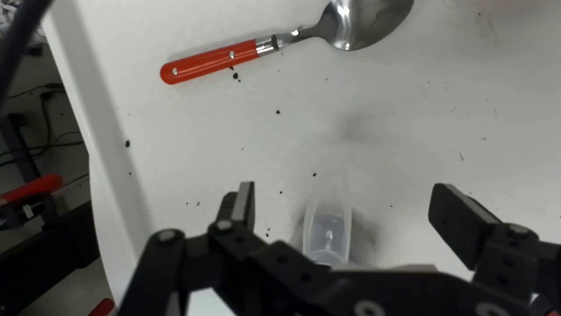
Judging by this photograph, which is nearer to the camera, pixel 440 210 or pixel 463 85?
pixel 440 210

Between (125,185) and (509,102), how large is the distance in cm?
32.2

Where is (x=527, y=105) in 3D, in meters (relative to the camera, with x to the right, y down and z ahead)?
(0.167, -0.036, 0.217)

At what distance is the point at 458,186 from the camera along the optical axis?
244 millimetres

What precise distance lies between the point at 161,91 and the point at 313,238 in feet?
0.591

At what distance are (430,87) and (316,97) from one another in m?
0.081

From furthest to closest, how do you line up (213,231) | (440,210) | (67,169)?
1. (67,169)
2. (440,210)
3. (213,231)

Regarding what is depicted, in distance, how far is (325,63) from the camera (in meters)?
0.237

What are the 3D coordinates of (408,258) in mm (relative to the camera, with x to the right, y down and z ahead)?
(107, 84, 270)

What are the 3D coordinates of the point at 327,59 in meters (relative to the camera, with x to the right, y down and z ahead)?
(0.034, -0.073, 0.236)

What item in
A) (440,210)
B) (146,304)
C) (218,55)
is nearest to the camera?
(146,304)

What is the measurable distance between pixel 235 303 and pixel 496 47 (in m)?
0.223

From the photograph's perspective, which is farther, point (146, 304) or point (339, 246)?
point (339, 246)

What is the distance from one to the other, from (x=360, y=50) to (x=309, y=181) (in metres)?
0.109

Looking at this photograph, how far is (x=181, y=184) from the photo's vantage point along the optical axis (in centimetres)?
29.9

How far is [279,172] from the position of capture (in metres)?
0.273

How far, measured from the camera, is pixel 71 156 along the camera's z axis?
1.199 m

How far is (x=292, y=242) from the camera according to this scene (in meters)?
0.289

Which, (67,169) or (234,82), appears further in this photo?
(67,169)

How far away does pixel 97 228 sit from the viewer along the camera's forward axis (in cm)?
35.2

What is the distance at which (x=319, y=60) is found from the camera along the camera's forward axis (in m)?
0.237

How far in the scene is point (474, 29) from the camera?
0.691 feet

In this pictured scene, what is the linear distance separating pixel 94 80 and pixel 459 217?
11.55 inches
